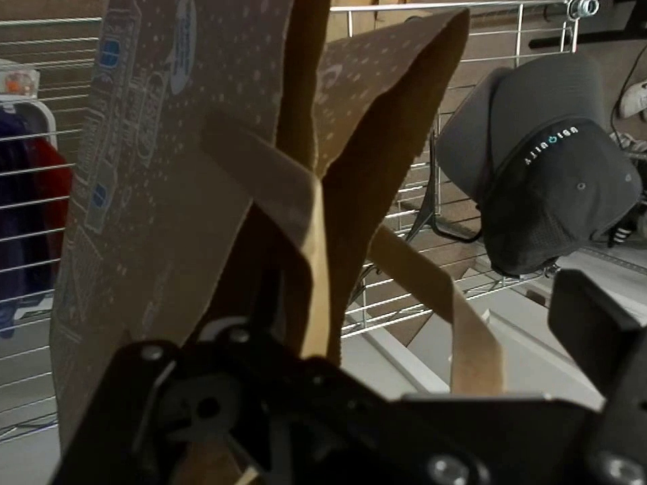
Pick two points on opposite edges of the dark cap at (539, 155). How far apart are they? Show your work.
True size ≈ 23.4 cm
Opposite edges: (494, 70), (585, 242)
Size in the image = sqrt((585 - 494)^2 + (242 - 70)^2) = 195 px
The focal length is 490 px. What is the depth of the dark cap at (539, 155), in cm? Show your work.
Distance = focal length * true size / size in the image = 490 * 23.4 / 195 = 58.8 cm
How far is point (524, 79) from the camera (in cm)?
59.2
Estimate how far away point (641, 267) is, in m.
1.885
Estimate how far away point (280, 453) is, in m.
0.099
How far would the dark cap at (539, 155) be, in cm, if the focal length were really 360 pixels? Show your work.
Distance = focal length * true size / size in the image = 360 * 23.4 / 195 = 43.2 cm
